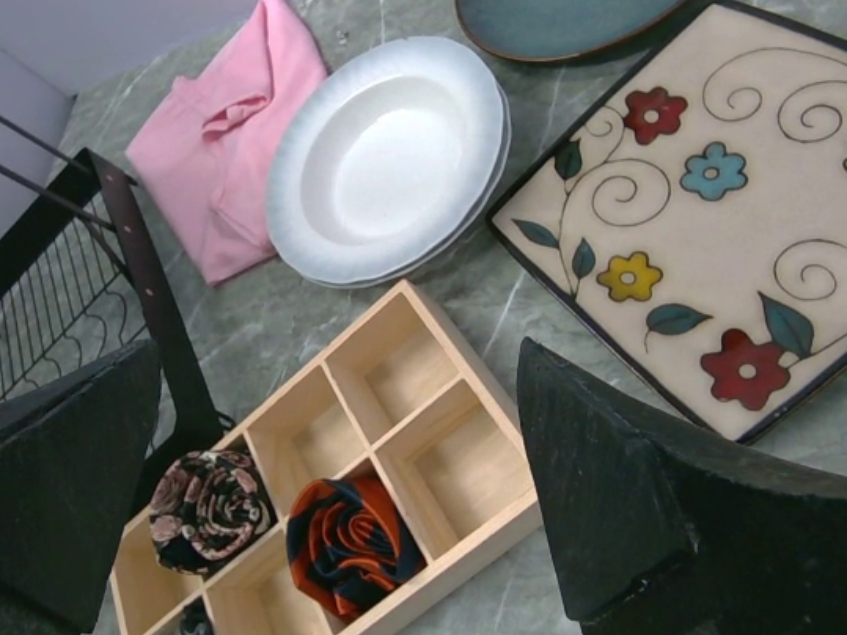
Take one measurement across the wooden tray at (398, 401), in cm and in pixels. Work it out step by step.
Actual span ≈ 16.5 cm
Edge pixels: (235, 430), (406, 622)
Apparent span = √((406 - 235)² + (622 - 430)²) = 257 px
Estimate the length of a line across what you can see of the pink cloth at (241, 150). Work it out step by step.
Actual span ≈ 22.2 cm
Edge pixels: (168, 220), (324, 73)
Apparent span = √((324 - 168)² + (220 - 73)²) = 214 px
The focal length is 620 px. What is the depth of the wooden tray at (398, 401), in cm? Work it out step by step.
Distance = focal length · actual span / apparent span = 620 · 16.5 / 257 = 39.8 cm
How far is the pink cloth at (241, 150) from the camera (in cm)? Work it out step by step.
Distance = focal length · actual span / apparent span = 620 · 22.2 / 214 = 64.3 cm
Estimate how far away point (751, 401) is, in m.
0.308
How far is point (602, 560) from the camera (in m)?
0.095
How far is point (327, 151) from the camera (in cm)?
52.2
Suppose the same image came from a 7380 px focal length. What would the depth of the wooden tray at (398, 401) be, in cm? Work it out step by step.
Distance = focal length · actual span / apparent span = 7380 · 16.5 / 257 = 473.8 cm
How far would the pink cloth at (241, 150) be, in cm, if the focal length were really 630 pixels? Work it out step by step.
Distance = focal length · actual span / apparent span = 630 · 22.2 / 214 = 65.4 cm
